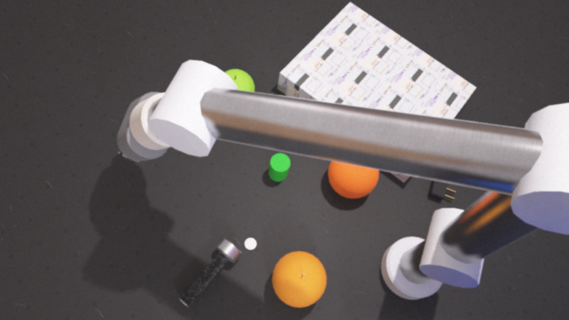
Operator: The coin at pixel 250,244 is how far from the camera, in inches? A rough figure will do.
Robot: I'd estimate 28 inches.
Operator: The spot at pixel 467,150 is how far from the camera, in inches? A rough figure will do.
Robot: I'd estimate 14 inches.
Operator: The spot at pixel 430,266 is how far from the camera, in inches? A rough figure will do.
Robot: I'd estimate 22 inches.
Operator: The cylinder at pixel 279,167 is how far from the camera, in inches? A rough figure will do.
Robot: I'd estimate 28 inches.
